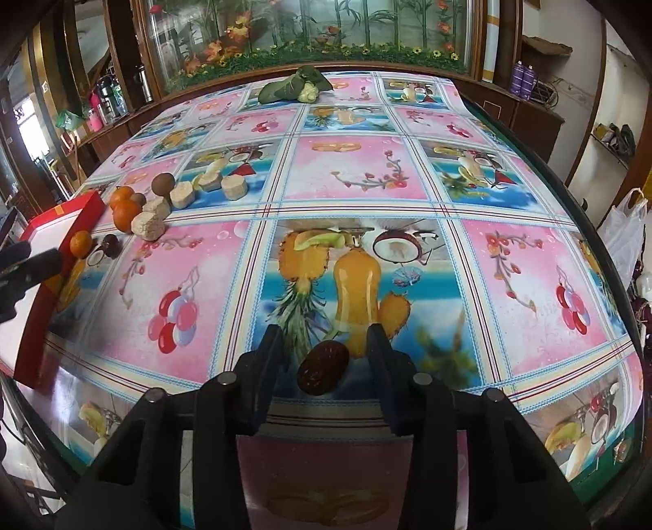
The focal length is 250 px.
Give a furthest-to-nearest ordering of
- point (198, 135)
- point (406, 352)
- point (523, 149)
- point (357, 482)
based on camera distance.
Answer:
point (198, 135)
point (523, 149)
point (406, 352)
point (357, 482)

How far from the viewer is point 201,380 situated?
4.49 inches

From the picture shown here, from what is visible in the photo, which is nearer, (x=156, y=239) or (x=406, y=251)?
(x=406, y=251)

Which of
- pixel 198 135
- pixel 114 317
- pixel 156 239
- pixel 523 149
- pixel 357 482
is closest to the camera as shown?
pixel 357 482

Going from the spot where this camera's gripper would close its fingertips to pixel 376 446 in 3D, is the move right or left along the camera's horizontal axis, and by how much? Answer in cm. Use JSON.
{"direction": "right", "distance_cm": 2.3}

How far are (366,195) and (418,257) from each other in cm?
7.3

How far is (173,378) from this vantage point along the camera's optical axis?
0.373 ft

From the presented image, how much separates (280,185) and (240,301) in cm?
12.0

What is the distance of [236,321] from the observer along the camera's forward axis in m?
0.136

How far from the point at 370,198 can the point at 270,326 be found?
5.28 inches

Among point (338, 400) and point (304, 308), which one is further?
point (304, 308)

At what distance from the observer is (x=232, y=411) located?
0.064 meters

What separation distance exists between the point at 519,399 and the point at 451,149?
276 mm

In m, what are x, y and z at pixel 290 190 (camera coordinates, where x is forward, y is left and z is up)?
(0.210, 0.028, 0.068)

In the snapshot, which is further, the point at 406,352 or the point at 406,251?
the point at 406,251

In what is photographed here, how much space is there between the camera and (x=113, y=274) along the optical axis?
0.167 m

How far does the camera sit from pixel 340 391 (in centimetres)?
10.8

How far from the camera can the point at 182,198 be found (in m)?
0.201

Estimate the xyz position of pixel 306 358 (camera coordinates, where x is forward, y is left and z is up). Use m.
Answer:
(0.117, 0.008, -0.044)

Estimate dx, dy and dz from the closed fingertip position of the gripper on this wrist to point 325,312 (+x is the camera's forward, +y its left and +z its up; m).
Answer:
(0.008, 0.000, 0.013)

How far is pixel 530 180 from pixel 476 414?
12.13 inches

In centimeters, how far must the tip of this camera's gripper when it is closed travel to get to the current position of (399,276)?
5.9

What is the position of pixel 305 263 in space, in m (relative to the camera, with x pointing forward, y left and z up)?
(0.159, 0.011, 0.004)

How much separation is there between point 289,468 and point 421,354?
8.5 centimetres

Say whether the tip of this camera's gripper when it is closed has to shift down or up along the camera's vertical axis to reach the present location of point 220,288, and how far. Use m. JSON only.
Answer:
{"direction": "up", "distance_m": 0.024}

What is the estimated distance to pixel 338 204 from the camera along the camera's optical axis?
19.3cm

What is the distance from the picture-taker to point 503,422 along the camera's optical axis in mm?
51
